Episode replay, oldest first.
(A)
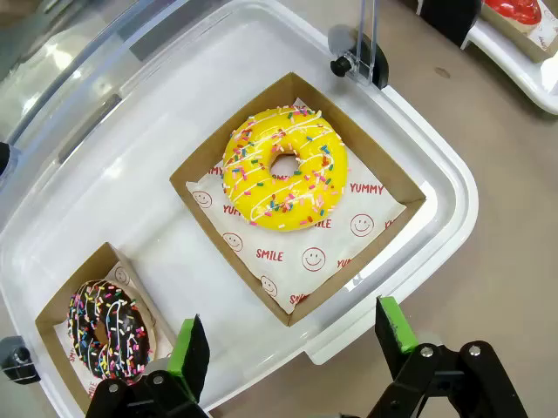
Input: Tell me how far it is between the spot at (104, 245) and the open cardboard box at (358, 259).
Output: 20.3 cm
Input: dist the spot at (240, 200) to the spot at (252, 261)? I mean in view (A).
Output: 5.3 cm
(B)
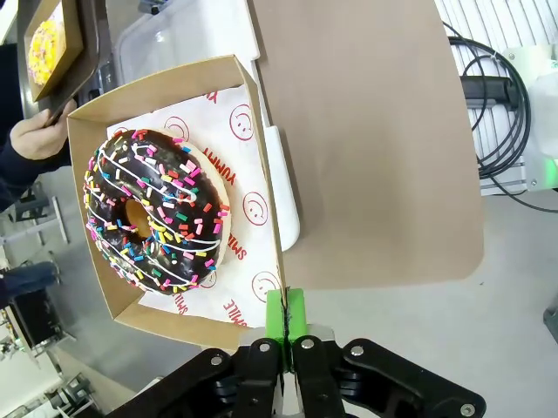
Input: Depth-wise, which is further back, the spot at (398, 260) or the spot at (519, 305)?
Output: The spot at (519, 305)
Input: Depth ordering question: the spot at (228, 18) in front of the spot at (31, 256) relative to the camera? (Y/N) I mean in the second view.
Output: Y
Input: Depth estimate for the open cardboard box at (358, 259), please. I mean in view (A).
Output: 21.8 cm
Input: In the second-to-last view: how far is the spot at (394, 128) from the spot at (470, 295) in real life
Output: 14.8 cm
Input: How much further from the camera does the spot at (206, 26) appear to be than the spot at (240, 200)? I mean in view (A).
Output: 5.6 cm
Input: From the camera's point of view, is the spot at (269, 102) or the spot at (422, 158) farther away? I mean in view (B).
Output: The spot at (269, 102)
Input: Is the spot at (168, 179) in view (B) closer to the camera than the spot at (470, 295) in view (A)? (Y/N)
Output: Y
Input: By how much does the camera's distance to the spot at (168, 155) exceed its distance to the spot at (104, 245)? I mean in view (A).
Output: 3.7 cm
